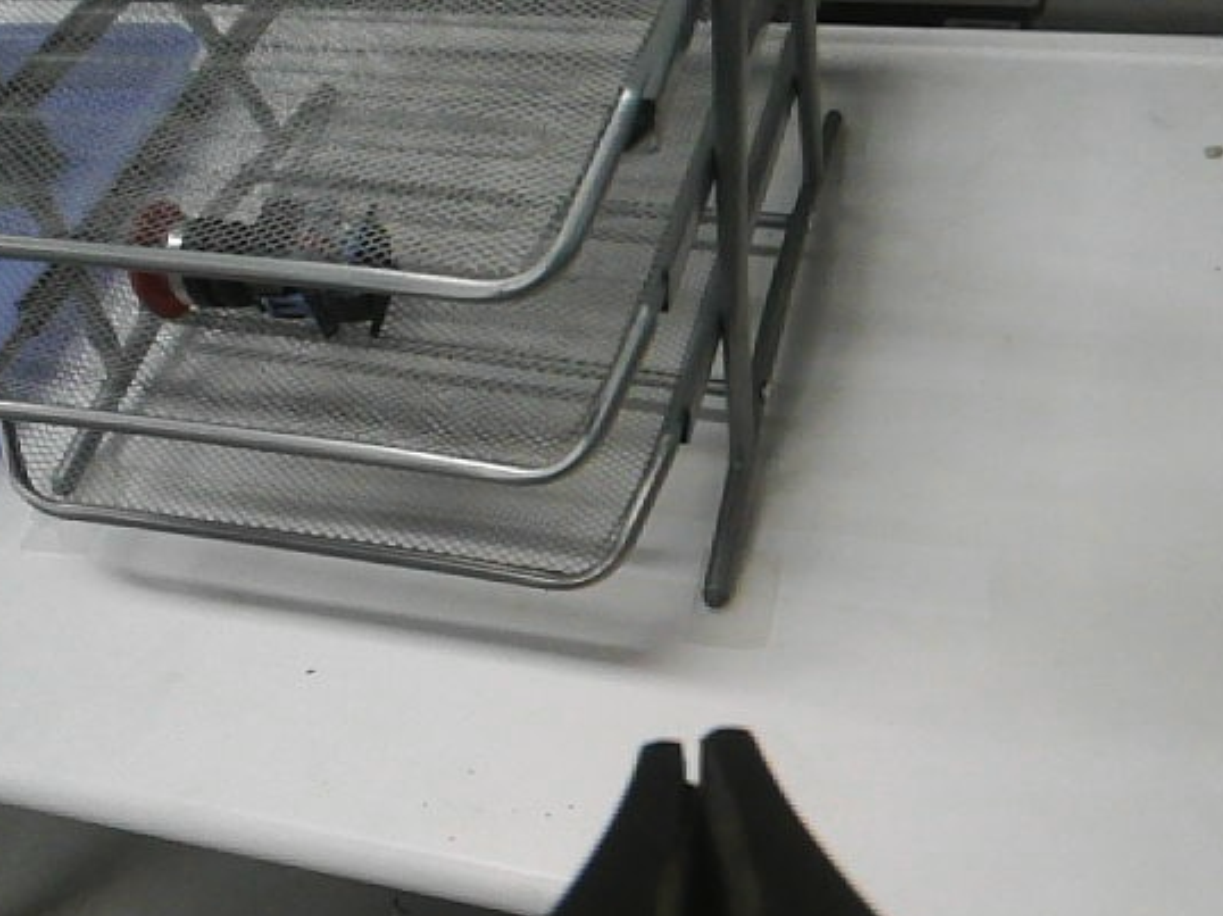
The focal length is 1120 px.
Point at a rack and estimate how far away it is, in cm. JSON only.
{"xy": [308, 280], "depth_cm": 29.8}
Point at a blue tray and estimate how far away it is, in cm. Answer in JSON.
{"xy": [126, 82], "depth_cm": 37.5}
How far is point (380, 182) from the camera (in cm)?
32.2
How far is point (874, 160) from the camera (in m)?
0.545
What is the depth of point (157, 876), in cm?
120.0
